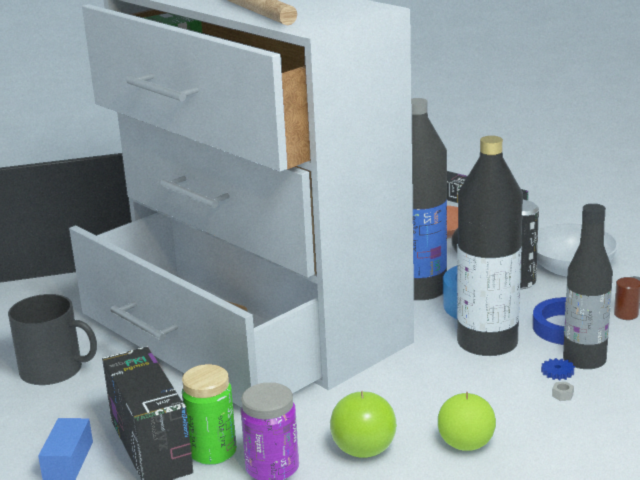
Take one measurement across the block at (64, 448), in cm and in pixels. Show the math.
True size ≈ 5.4 cm
Opposite edges: (46, 440), (85, 458)
Size in pixels = √((85 − 46)² + (458 − 440)²) = 43 px
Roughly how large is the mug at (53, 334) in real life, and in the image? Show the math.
True size ≈ 12.9 cm
Opposite edges: (46, 294), (62, 381)
Size in pixels = √((62 − 46)² + (381 − 294)²) = 88 px
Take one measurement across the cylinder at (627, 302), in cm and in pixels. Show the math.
True size ≈ 6.2 cm
Opposite edges: (627, 277), (627, 319)
Size in pixels = 319 − 277 = 42 px
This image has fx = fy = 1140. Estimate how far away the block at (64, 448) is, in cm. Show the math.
Depth = focal length × true size / size in pixels = 1140 × 5.4 / 43 = 143.2 cm
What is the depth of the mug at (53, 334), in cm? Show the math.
Depth = focal length × true size / size in pixels = 1140 × 12.9 / 88 = 167.1 cm
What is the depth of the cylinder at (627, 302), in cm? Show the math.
Depth = focal length × true size / size in pixels = 1140 × 6.2 / 42 = 168.3 cm
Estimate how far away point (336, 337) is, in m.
1.53
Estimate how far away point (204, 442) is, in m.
1.40
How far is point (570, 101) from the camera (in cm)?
259.4
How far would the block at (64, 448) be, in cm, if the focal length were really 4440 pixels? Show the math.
Depth = focal length × true size / size in pixels = 4440 × 5.4 / 43 = 557.6 cm
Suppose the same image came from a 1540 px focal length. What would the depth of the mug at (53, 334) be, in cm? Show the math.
Depth = focal length × true size / size in pixels = 1540 × 12.9 / 88 = 225.8 cm
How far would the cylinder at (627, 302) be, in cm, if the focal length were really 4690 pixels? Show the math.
Depth = focal length × true size / size in pixels = 4690 × 6.2 / 42 = 692.3 cm
